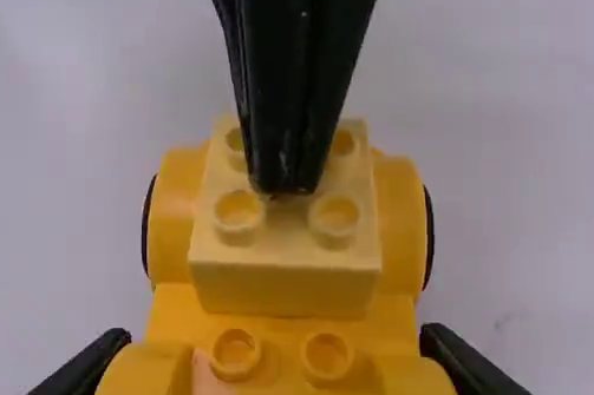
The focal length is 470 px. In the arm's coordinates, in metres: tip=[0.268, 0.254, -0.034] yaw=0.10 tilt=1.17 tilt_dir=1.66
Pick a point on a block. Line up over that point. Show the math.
Block: pixel (299, 255)
Going straight down, the gripper lands at: (278, 353)
Error right in the image ≈ 0.003 m
Error up in the image ≈ 0.004 m
Image right, in the arm's axes = (cos(yaw), sin(yaw)) = (cos(0.10), sin(0.10)) = (0.995, 0.100)
Image up, in the arm's axes = (-sin(yaw), cos(yaw)) = (-0.100, 0.995)
Move = error right · image right + error up · image up = 0.003 · (0.995, 0.100) + 0.004 · (-0.100, 0.995) = (0.003, 0.004) m
New position = tip + move = (0.268, 0.254) + (0.003, 0.004) = (0.271, 0.258) m
Length of the move = √(0.003² + 0.004²) = 0.005 m
Lined up to begin with (within 0.02 m)? 0.005 < 0.02, so yes
